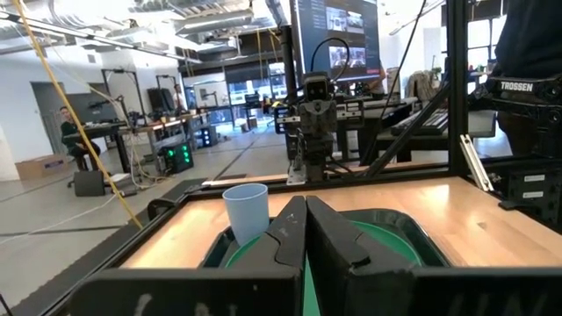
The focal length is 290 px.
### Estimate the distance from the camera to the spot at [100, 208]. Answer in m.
3.34

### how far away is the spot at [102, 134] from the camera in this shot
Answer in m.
3.72

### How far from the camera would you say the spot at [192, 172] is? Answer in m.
4.35

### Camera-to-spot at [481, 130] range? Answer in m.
0.85

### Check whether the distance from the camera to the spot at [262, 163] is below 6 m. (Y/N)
Y

